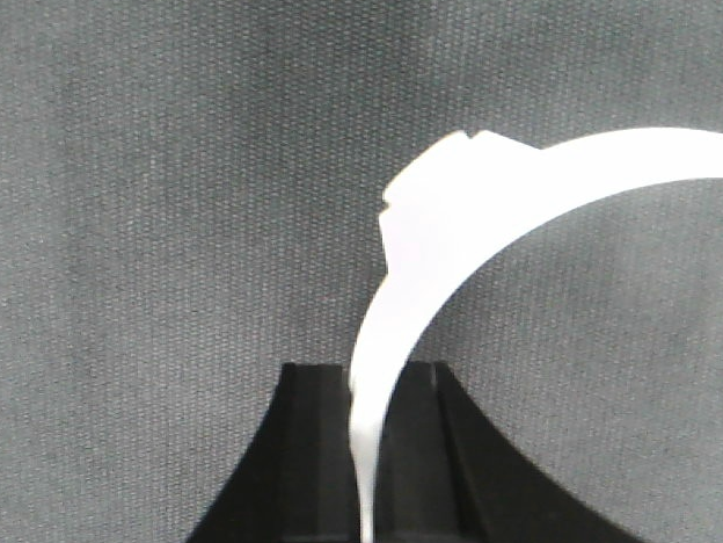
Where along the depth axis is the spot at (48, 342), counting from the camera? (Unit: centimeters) 18.4 cm
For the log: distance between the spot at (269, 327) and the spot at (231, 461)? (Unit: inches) 1.9 in
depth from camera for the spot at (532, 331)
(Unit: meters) 0.181 m
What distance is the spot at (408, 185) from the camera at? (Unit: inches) 5.0 in
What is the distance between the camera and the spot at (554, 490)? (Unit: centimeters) 7.4 cm
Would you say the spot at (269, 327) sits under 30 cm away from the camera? yes
